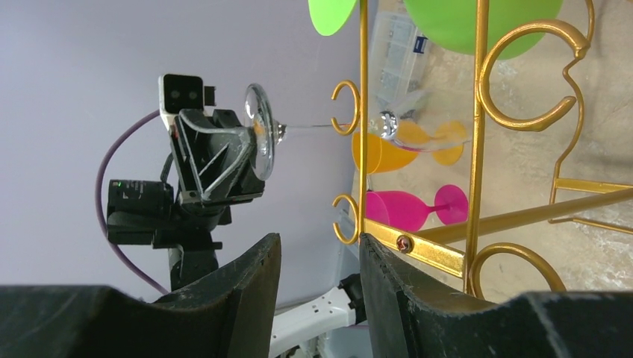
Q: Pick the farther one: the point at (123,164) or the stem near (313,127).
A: stem near (313,127)
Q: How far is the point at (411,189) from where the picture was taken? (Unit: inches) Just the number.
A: 25.5
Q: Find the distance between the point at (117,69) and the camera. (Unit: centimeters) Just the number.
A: 57.2
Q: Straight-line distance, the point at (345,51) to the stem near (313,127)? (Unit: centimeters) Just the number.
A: 18.8
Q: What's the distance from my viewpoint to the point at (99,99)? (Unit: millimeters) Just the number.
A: 578
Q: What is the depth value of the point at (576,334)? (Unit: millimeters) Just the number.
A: 30
